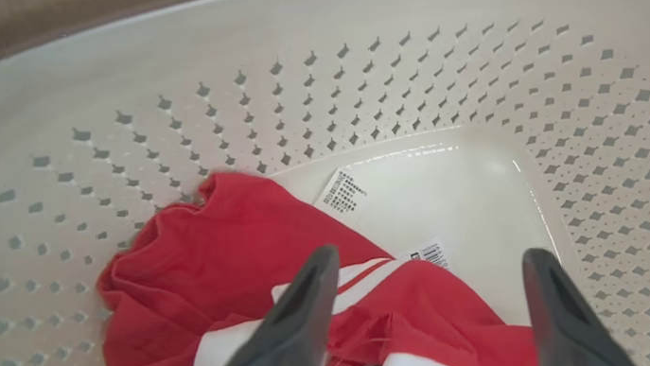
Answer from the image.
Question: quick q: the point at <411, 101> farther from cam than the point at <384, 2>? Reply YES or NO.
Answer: YES

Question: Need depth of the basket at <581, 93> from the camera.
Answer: 22.5 cm

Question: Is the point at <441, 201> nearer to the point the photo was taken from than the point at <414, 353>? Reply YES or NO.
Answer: NO

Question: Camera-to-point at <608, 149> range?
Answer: 22.3 cm

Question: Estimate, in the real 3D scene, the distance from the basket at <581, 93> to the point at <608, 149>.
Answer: 3.4 cm

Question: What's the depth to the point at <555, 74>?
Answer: 23.0 cm

